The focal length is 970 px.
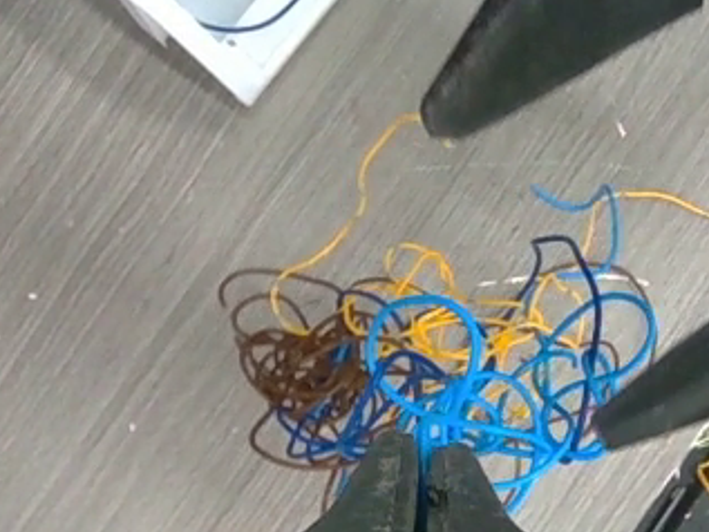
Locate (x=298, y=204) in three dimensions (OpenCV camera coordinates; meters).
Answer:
(-0.024, -0.027, 0.445)

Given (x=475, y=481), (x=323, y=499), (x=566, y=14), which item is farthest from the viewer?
(x=323, y=499)

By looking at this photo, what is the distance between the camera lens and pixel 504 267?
1.454ft

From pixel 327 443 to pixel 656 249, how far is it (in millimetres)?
177

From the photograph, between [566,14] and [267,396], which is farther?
[267,396]

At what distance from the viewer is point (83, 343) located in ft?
1.45

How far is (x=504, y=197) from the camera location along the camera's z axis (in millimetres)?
445

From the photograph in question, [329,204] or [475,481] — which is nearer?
[475,481]

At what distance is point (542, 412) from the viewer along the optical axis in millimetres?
440

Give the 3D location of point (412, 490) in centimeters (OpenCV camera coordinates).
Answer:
(0.7, 2.7, 11.2)

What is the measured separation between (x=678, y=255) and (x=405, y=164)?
13.4 cm

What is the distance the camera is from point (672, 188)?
0.44 m

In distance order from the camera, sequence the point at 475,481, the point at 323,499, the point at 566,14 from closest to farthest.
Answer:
the point at 475,481 → the point at 566,14 → the point at 323,499

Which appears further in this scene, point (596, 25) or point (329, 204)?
point (329, 204)

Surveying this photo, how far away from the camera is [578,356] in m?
0.44

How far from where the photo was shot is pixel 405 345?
0.44m

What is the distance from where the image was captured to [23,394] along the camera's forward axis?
442 millimetres

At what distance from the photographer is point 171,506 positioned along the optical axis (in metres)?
0.44

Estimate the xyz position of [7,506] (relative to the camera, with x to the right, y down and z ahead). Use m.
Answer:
(-0.155, 0.109, 0.440)

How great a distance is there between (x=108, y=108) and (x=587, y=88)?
0.714 feet

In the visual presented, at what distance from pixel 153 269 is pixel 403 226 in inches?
4.50

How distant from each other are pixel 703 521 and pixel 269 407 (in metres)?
0.21

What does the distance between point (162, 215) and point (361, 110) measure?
10.2cm
